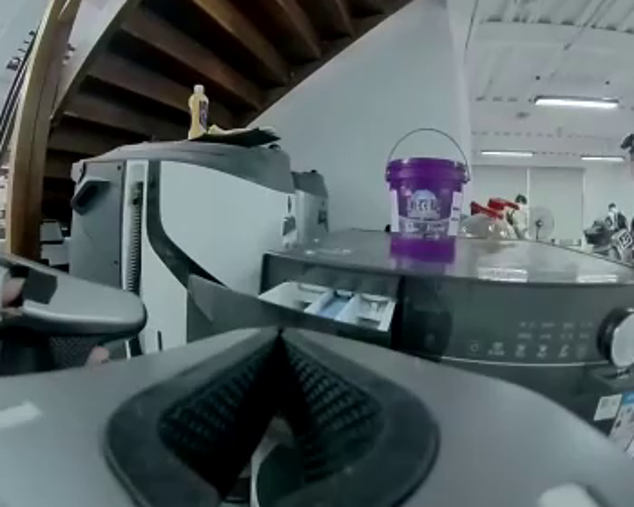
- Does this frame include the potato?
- No
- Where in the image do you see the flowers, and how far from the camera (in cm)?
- No flowers in view
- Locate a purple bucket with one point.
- (424,198)
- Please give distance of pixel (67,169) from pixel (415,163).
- Approx. 190.2 centimeters
